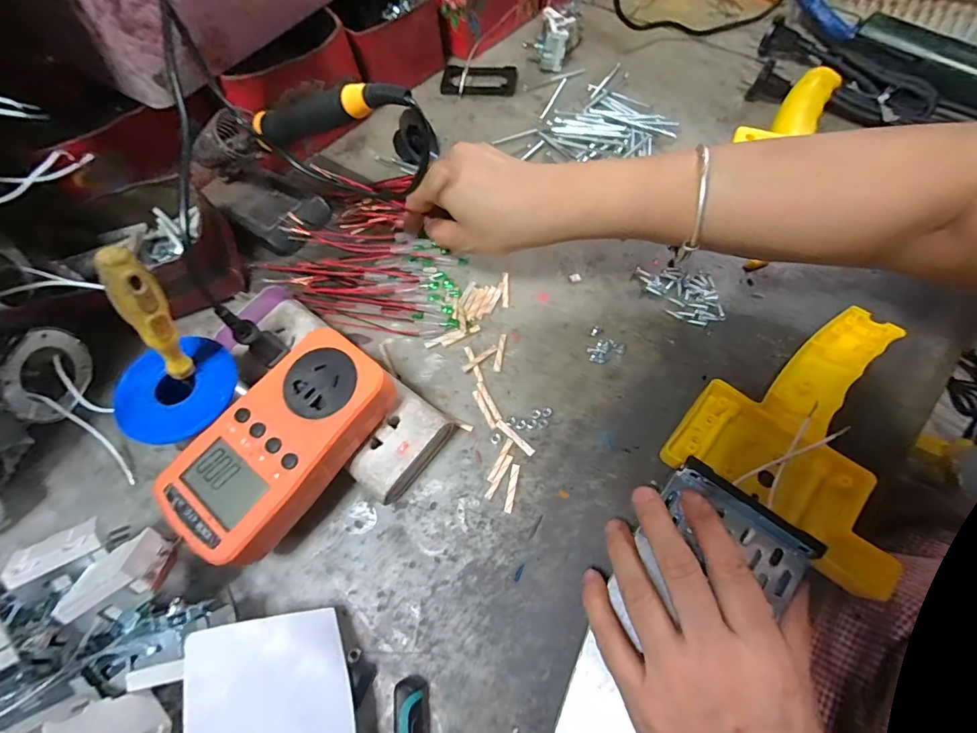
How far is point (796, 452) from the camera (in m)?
0.264
